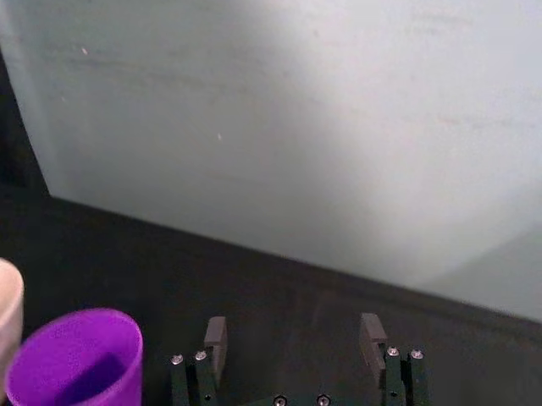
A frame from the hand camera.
- Give the depth of the cup at column 74, row 359 relative to the camera. (in centimeters) Return JSON.
- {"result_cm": 20.5}
- How far are the cup at column 74, row 359 and pixel column 441, row 320 from each other? (in centimeters) Return JSON.
- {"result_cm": 32.4}
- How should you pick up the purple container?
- Grip it gently by its sides or rim and keep it upright, so it isn't squashed or tipped over.
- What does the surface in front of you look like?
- A plain, dark, nearly black surface
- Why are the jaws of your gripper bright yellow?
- They aren't yellow; the gripper's jaws are dark, a blackish grey.
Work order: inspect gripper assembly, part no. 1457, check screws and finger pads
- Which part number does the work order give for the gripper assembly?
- The work order gives part number 1457 for the gripper assembly.
